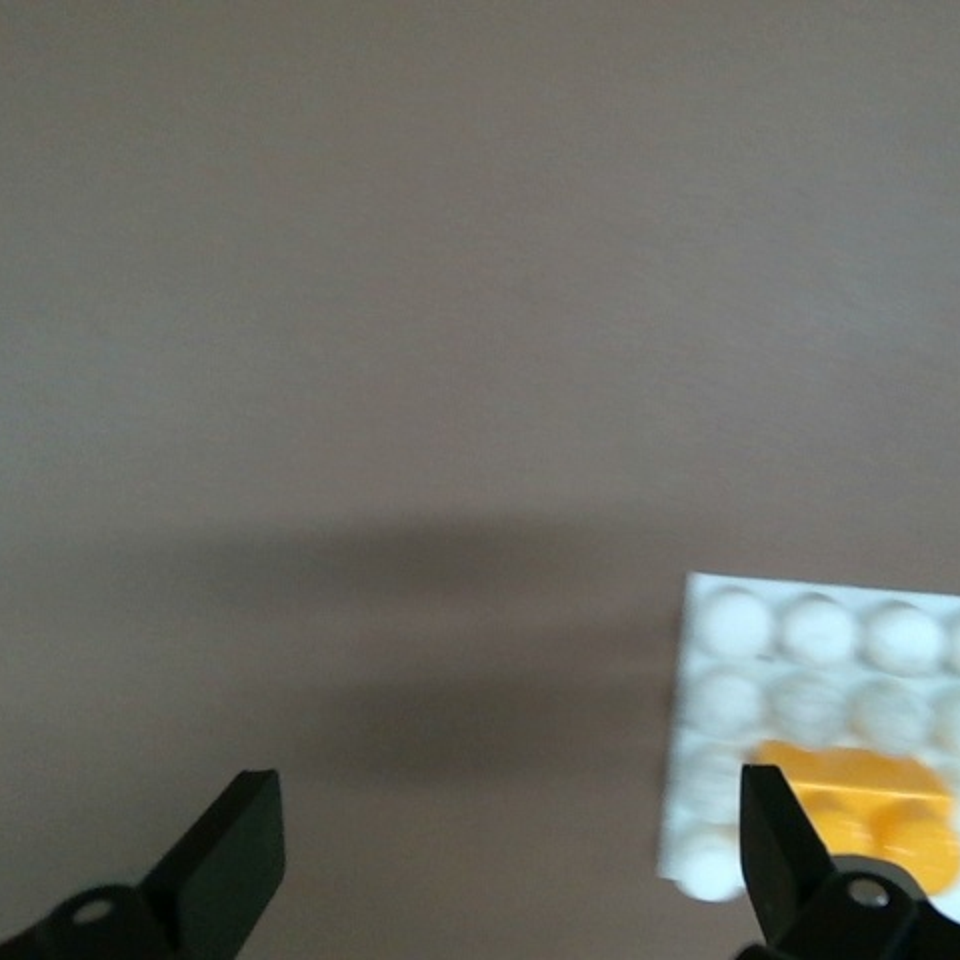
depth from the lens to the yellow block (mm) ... 264
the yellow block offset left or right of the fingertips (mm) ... right: 117
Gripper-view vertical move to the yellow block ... down
